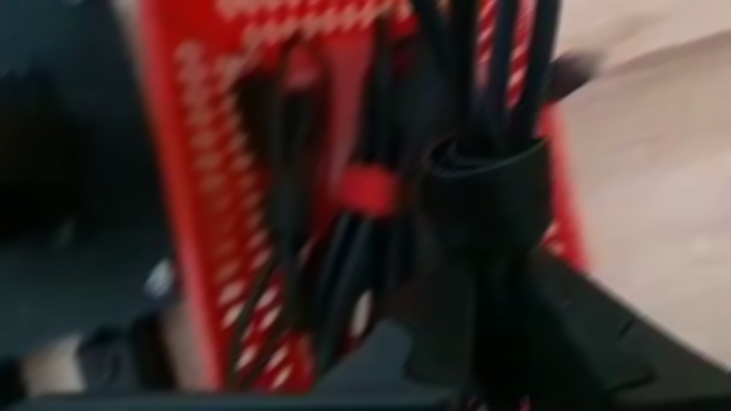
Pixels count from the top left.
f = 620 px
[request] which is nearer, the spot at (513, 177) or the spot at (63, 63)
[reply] spot at (513, 177)
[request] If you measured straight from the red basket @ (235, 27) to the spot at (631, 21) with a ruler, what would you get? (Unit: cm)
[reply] 14.7
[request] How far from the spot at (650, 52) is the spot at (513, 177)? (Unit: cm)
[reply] 16.6
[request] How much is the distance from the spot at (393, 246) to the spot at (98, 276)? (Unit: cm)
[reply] 10.4
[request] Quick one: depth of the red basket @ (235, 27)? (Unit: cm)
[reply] 20.5
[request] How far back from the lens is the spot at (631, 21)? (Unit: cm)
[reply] 22.5
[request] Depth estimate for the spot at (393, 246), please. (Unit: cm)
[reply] 20.1
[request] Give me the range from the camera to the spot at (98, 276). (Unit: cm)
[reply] 22.5
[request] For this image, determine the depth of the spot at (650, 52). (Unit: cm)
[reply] 22.5
